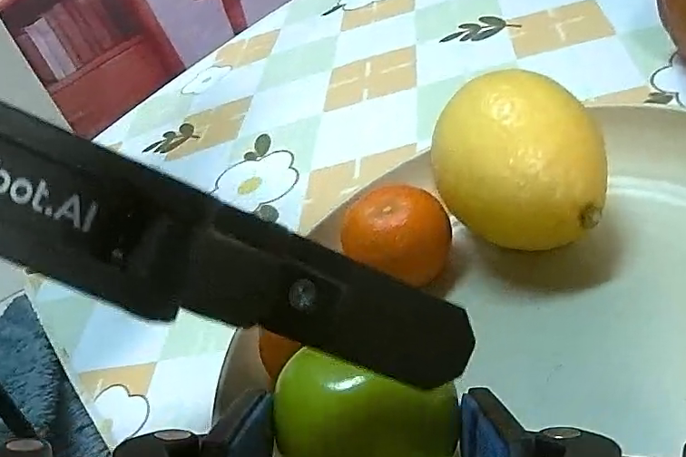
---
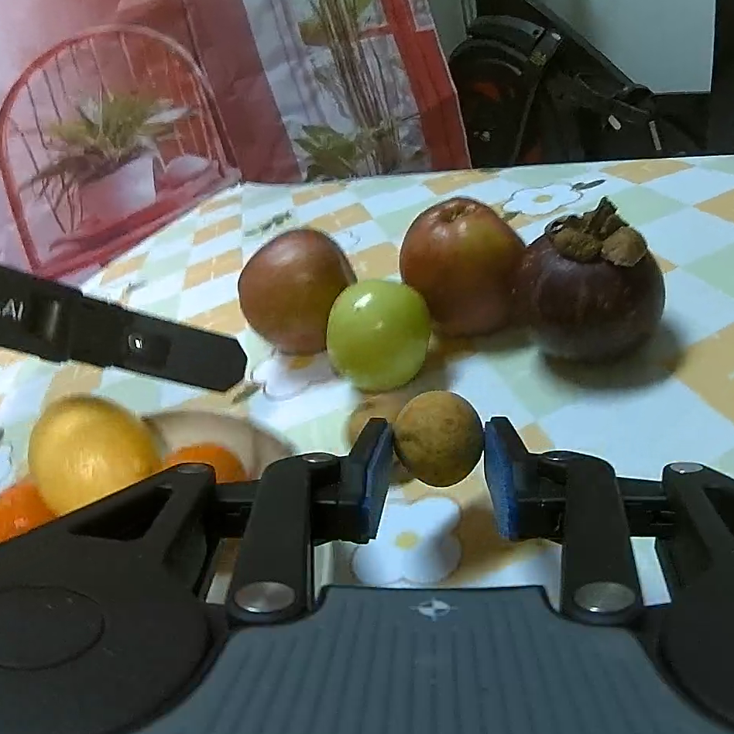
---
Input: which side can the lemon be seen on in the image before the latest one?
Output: right
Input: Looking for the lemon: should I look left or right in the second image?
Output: left
